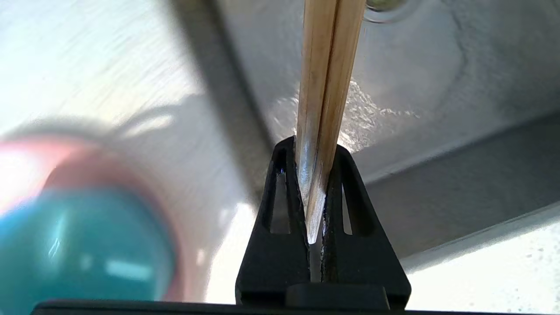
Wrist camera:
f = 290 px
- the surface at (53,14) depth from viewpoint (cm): 21.4
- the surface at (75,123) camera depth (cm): 22.3
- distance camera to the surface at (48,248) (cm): 21.0
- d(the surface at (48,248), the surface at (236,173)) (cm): 14.9
